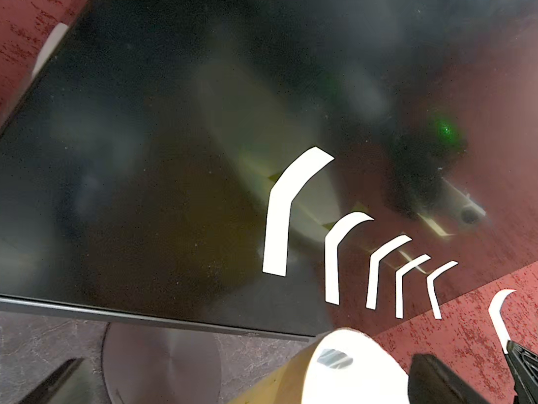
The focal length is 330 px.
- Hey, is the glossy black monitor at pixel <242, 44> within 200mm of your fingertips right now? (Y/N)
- Y
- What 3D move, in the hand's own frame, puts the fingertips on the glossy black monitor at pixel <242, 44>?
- 3mm left, 76mm up, 67mm forward
